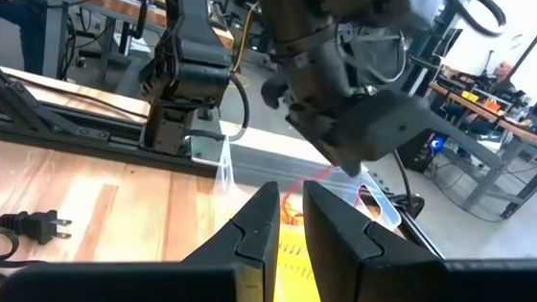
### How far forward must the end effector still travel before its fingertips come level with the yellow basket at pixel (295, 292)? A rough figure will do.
0.14m forward.

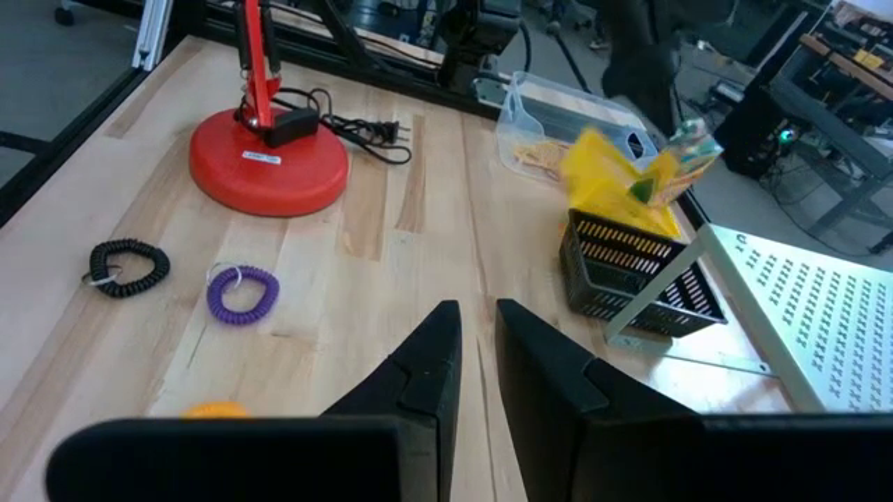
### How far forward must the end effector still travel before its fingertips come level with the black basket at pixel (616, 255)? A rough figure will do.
0.38m forward.

